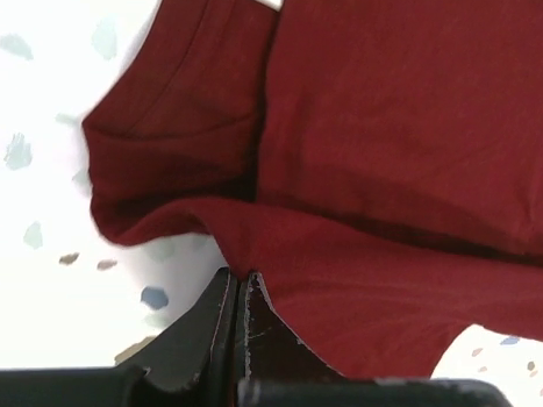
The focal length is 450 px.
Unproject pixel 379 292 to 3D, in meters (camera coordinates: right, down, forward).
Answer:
(0.058, 0.048, 0.243)

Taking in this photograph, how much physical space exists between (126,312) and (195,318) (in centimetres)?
14.1

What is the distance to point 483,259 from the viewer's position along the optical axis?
0.272 m

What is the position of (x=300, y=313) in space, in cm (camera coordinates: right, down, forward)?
(1.5, 5.9, 24.3)

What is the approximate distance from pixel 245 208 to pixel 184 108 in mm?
49

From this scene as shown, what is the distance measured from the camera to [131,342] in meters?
0.234

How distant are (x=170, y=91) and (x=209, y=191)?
4.8 cm

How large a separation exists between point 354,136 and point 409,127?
0.031 m

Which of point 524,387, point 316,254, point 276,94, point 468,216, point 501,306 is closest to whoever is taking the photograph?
point 276,94

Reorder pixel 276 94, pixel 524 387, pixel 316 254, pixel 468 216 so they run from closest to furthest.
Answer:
1. pixel 276 94
2. pixel 316 254
3. pixel 468 216
4. pixel 524 387

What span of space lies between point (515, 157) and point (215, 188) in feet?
0.558

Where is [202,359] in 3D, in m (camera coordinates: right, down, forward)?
(-0.012, 0.027, 0.078)

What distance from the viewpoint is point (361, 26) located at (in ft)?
0.637

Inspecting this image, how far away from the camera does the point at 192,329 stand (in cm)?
9.2

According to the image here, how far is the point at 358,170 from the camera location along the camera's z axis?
0.225 m

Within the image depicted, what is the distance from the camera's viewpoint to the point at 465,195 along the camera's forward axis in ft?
0.834

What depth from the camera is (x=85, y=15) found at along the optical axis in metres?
0.162

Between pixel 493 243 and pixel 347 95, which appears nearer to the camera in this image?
pixel 347 95

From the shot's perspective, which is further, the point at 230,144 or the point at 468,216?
the point at 468,216

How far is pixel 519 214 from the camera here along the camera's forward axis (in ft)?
0.896

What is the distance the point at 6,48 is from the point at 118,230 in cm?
8.2

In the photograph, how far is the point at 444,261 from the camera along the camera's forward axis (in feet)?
0.838

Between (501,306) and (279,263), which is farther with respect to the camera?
(501,306)
